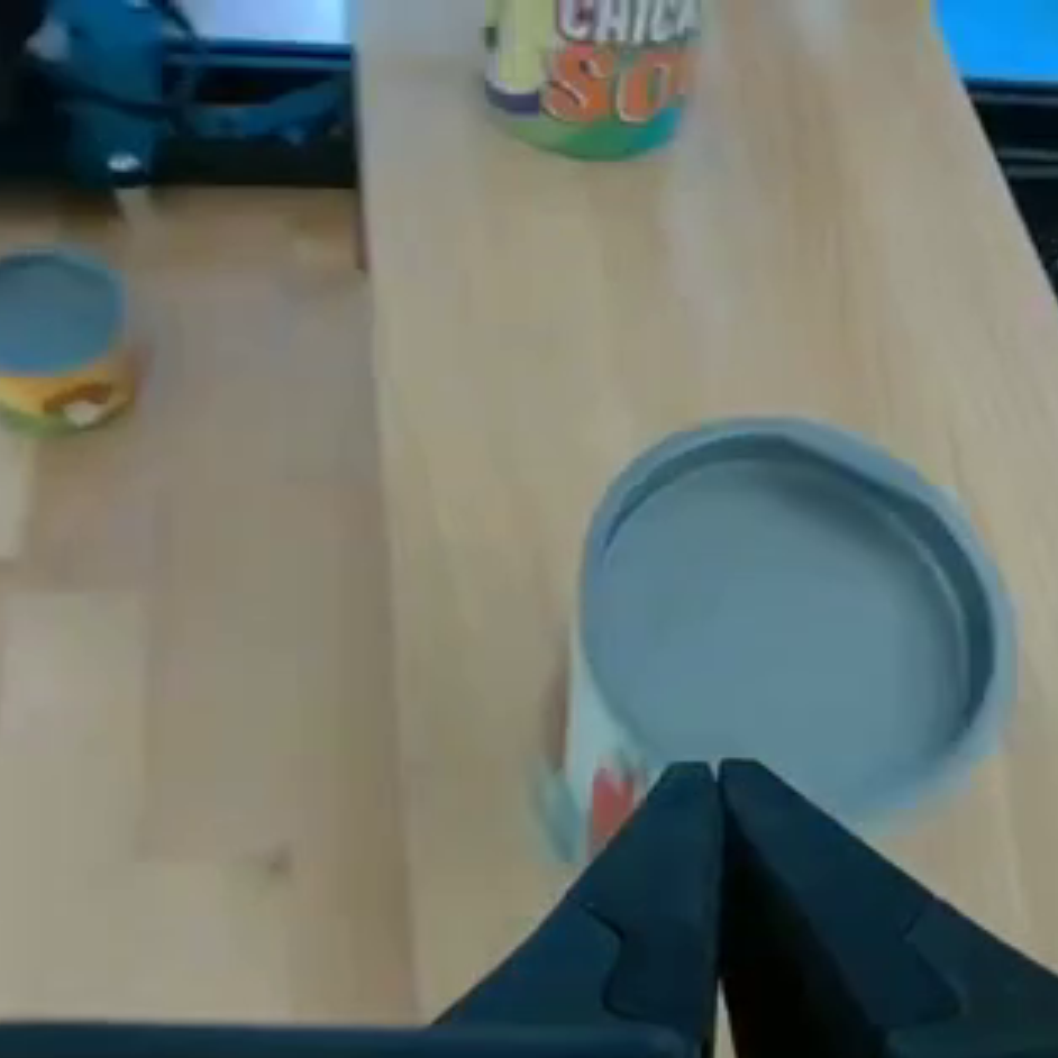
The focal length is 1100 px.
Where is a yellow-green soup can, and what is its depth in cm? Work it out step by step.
Pixel: (594, 69)
Edges: (486, 80), (689, 80)
Span in the image = 689 - 486 = 203 px
Actual span ≈ 5.7 cm
Distance from the camera = focal length × actual span / span in the image = 1100 × 5.7 / 203 = 30.9 cm
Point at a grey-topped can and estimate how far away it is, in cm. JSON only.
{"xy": [790, 658], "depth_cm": 16.4}
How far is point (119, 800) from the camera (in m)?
0.357
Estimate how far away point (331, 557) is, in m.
0.412
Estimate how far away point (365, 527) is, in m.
0.420
